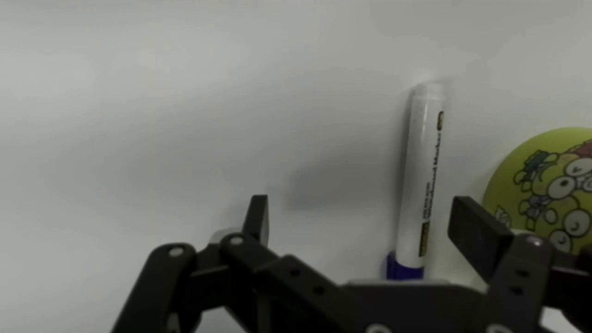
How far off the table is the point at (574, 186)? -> ~0.049 m
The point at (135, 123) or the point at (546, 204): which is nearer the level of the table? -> The point at (135, 123)
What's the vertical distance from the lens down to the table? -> ~0.171 m
